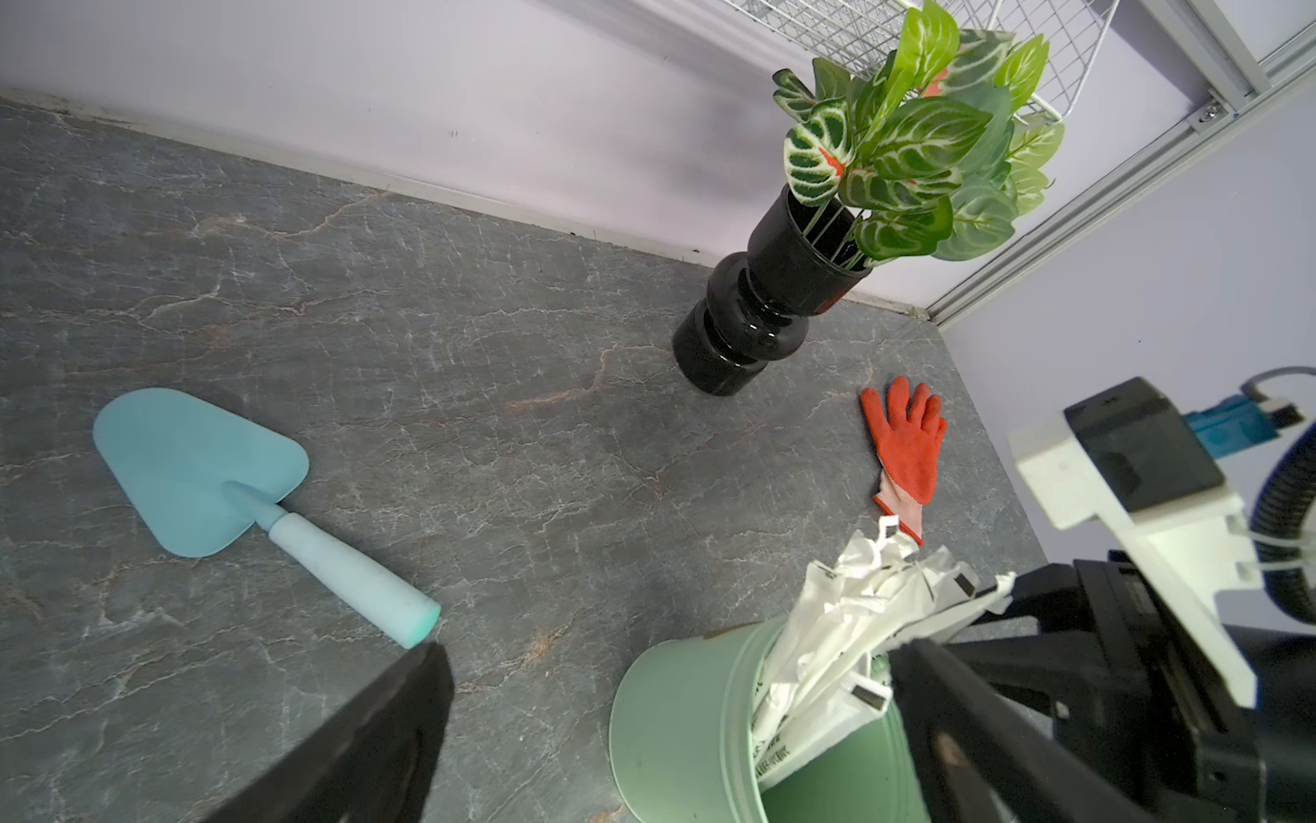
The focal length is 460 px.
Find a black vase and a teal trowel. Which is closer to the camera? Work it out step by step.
Black vase: at (774, 284), depth ≈ 35.5 cm
Teal trowel: at (203, 470), depth ≈ 26.1 cm
Depths: 26.1 < 35.5
Closer: teal trowel
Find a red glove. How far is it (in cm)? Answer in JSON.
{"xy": [907, 430], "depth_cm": 58.0}
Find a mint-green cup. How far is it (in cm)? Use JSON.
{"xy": [683, 707], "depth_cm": 23.4}
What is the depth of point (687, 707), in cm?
23.1
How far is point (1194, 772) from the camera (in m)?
0.133
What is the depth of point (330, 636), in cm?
26.1
